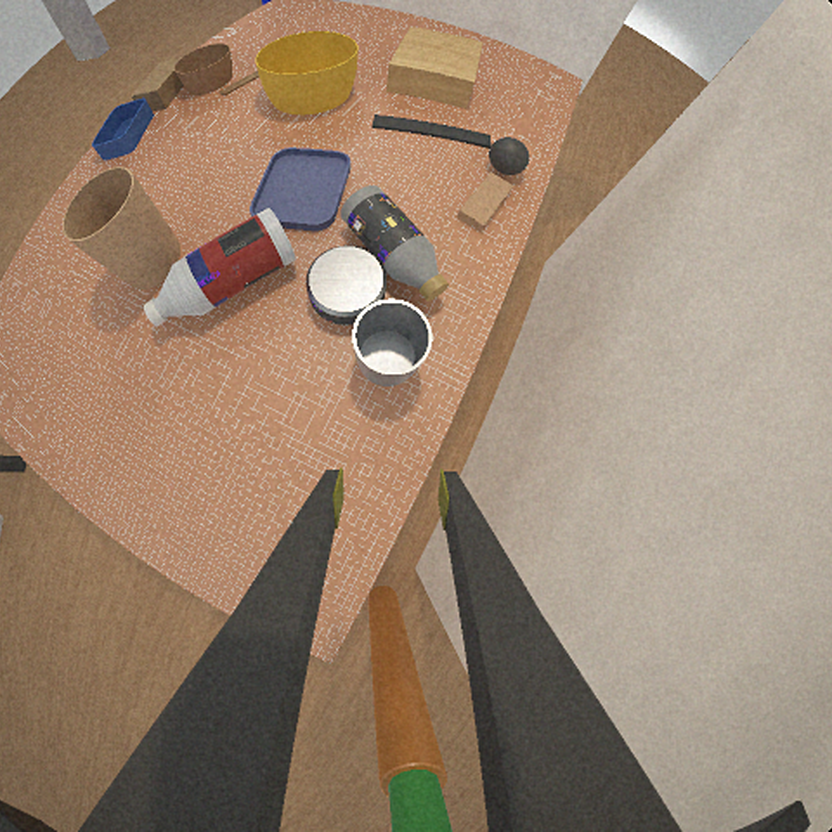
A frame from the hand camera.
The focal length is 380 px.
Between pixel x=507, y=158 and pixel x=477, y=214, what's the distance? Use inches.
4

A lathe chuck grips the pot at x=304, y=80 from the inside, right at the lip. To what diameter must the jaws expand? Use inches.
6

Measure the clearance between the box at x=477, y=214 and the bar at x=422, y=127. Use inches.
3

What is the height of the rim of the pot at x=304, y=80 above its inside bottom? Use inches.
3

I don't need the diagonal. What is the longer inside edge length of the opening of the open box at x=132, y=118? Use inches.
4

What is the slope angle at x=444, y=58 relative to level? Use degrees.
0

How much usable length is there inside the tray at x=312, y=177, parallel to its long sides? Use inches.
5

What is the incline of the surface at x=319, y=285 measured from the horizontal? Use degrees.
2

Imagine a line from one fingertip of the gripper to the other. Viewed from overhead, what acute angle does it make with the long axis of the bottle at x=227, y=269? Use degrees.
33

